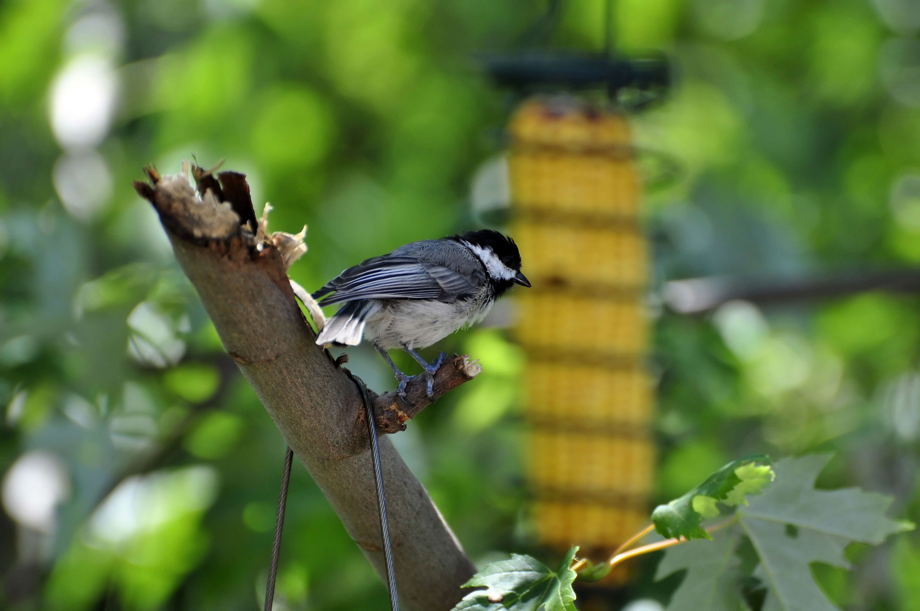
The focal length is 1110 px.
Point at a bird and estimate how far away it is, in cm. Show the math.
Pixel: (420, 295)
Opposite edges: (317, 338), (520, 255)
Apparent span = √((520 − 317)² + (338 − 255)²) = 219 px
True span ≈ 10.2 cm
Depth = focal length × true span ÷ apparent span = 1110 × 10.2 ÷ 219 = 51.7 cm
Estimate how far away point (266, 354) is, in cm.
39.5
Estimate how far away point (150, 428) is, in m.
0.723
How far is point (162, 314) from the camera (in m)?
0.688
